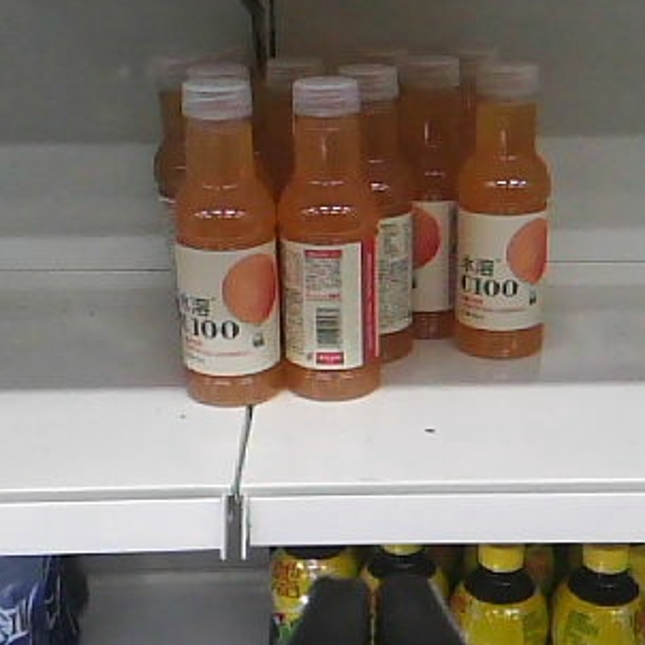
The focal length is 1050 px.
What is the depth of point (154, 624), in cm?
94.8
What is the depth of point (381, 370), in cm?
72.4
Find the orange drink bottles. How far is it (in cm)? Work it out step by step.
Location: (332, 233)
Endpoints: (328, 75), (328, 400)
Apparent size = 400 − 75 = 325 px
Actual size ≈ 19.9 cm
Depth = focal length × actual size ÷ apparent size = 1050 × 19.9 ÷ 325 = 64.3 cm
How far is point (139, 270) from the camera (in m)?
0.872
